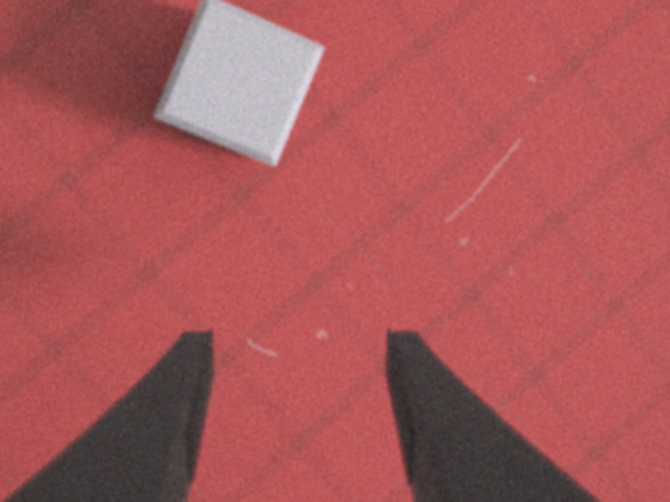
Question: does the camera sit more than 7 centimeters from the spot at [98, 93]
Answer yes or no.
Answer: yes

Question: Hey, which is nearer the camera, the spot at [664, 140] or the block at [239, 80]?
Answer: I'd say the block at [239, 80].

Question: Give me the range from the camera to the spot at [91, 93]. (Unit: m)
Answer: I'd estimate 0.144 meters.

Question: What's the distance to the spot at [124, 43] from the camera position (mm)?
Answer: Somewhere near 143 millimeters.

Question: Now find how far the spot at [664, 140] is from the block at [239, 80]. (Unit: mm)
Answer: Roughly 100 millimeters.

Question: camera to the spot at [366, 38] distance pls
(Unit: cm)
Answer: 15.4 centimeters.

